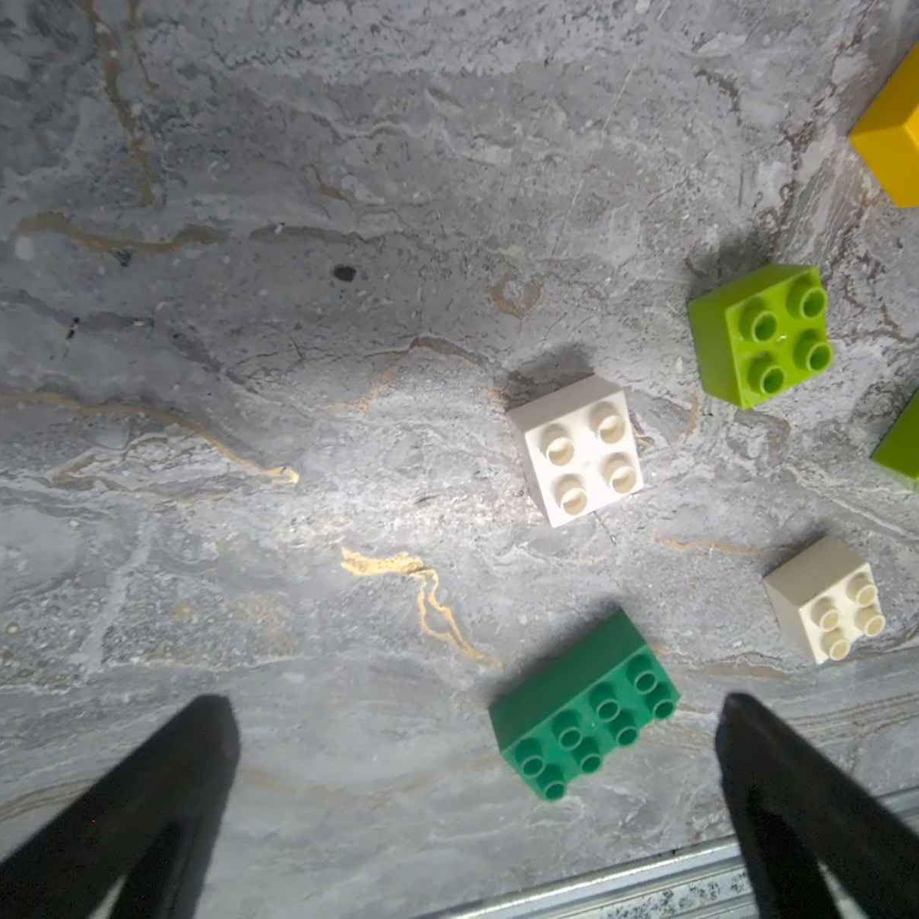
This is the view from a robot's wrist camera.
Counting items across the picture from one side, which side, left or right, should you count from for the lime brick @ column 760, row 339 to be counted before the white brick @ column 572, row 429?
Right
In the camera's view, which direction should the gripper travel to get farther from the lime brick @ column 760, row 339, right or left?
Left
